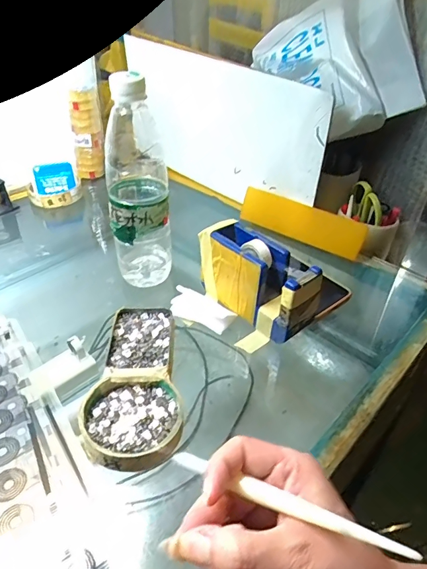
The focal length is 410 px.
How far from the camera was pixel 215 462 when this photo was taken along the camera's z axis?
22.2 centimetres

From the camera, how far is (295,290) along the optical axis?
0.371 m

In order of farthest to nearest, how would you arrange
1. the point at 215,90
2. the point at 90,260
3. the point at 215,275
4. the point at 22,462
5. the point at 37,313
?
1. the point at 90,260
2. the point at 37,313
3. the point at 215,90
4. the point at 215,275
5. the point at 22,462

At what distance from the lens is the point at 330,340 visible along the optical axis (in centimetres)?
65.2

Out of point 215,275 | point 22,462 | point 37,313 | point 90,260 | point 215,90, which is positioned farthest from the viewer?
point 90,260

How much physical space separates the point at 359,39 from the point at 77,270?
0.605 meters

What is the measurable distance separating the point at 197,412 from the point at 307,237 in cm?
29.8

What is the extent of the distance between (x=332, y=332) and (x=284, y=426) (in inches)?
7.20

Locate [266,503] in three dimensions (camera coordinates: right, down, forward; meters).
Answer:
(0.028, 0.117, 0.216)

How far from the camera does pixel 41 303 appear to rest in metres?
0.712

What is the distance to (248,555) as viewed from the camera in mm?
182

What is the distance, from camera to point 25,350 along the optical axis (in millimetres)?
404

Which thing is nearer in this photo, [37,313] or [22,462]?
[22,462]

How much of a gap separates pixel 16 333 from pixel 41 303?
1.003 ft

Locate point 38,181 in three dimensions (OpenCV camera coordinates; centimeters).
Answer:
(-27.9, -16.5, 64.7)

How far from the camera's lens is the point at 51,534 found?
27.1 centimetres

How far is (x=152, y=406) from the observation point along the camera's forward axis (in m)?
0.347

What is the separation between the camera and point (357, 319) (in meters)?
0.726

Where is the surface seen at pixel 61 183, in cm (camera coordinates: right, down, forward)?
(-24.6, -16.4, 65.7)

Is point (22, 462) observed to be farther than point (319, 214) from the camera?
No

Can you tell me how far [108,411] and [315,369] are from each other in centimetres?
36.5

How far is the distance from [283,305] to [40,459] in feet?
0.794

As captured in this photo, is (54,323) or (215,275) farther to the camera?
(54,323)
